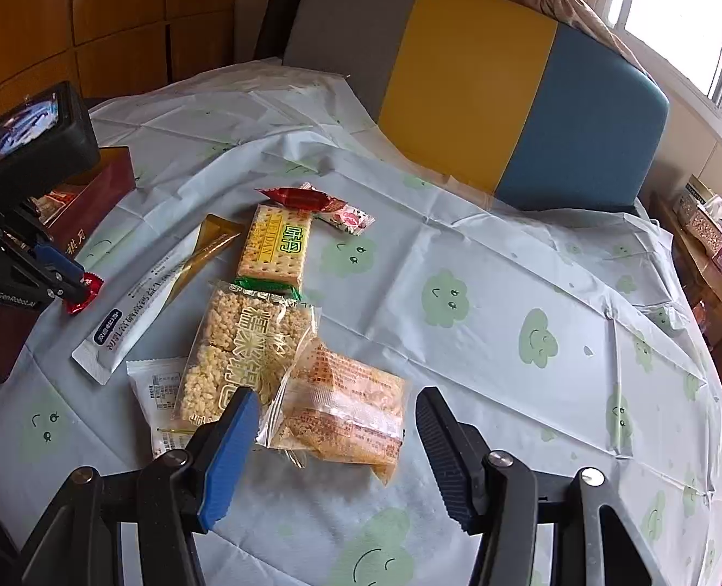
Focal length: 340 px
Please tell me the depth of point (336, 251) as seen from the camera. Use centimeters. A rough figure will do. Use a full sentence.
From where the picture was taken, point (336, 251) is about 29 centimeters away.
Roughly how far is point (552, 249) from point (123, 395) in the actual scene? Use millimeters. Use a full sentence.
In the real scene, point (552, 249) and point (123, 395) are separated by 462 millimeters, point to point.
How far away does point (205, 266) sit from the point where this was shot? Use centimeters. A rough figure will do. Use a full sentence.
The depth of point (205, 266) is 25 centimeters.
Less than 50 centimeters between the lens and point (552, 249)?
Yes
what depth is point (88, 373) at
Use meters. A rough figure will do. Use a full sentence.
The camera is separated from point (88, 373) by 0.17 meters.
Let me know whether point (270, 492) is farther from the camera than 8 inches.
No
